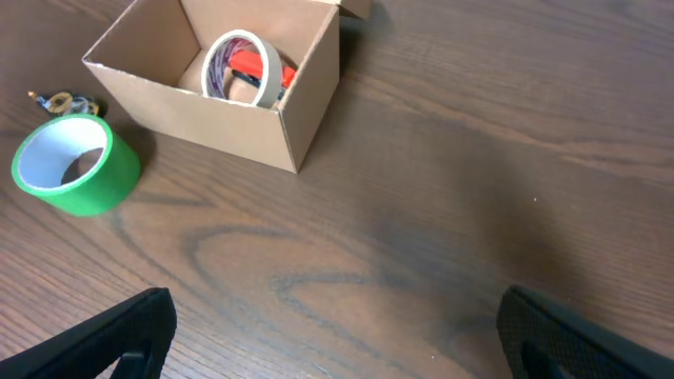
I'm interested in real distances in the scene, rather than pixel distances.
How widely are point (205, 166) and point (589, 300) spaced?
1.234ft

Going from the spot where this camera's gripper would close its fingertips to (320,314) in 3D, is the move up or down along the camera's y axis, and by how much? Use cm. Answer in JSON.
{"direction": "down", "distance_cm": 7.2}

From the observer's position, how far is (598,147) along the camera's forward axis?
0.35 metres

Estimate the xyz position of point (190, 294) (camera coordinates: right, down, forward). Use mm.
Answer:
(-127, 94, 300)

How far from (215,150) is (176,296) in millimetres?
153

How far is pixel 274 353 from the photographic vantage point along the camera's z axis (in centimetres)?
27.7

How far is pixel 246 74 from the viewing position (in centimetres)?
38.9

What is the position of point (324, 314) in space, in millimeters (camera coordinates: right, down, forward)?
(-8, 107, 289)

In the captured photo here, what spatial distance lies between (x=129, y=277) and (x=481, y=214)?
1.090 feet

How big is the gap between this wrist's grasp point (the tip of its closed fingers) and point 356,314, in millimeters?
207

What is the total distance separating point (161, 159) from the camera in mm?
363

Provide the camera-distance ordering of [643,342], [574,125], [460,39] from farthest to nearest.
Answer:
[460,39], [574,125], [643,342]

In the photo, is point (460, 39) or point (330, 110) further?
point (460, 39)

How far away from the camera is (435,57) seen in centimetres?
41.8

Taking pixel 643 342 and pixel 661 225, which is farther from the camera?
pixel 661 225

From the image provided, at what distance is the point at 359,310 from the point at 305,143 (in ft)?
0.56

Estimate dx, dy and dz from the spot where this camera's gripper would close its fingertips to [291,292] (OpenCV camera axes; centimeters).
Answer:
(-3.7, 5.6, 20.3)

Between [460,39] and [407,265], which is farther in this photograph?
[460,39]

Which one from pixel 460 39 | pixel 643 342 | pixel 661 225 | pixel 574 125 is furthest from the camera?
pixel 460 39

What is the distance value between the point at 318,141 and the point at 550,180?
238mm

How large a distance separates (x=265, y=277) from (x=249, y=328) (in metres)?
0.04

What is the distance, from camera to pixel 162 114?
0.33 metres

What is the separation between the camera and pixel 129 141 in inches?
14.78

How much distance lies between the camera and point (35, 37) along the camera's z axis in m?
0.46

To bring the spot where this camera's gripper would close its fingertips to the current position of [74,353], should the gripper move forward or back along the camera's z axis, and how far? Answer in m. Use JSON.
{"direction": "back", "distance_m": 0.033}

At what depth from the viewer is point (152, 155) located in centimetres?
36.6

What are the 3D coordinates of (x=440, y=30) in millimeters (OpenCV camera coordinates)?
(138, -205, 440)
